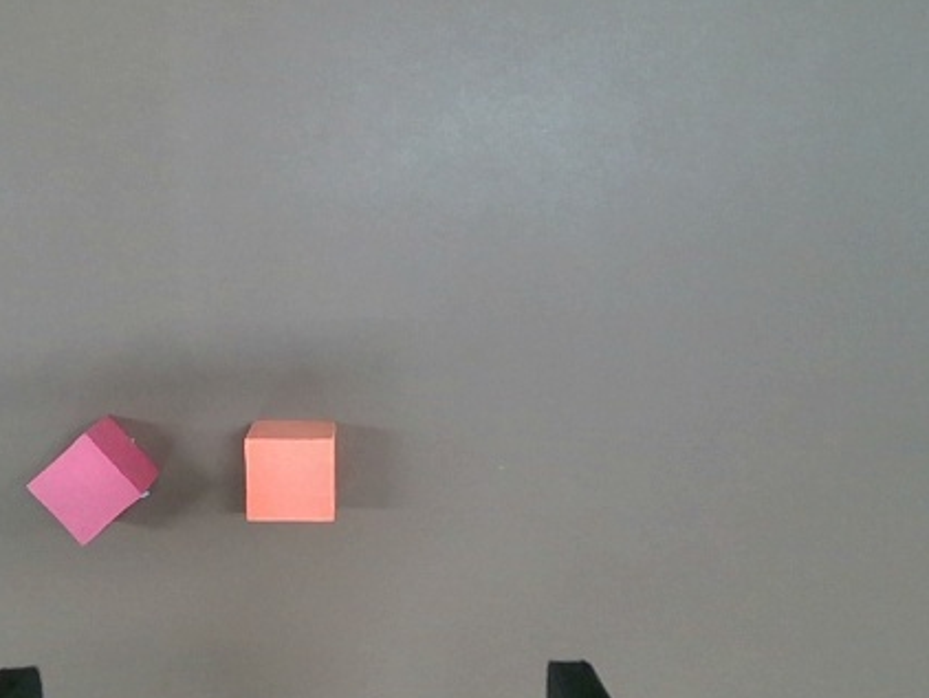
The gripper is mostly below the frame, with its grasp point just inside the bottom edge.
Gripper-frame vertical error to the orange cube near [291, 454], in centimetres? down: 4.9 centimetres
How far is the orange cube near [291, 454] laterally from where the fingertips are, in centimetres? left: 2.8 centimetres
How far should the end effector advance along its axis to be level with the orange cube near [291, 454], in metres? 0.424 metres
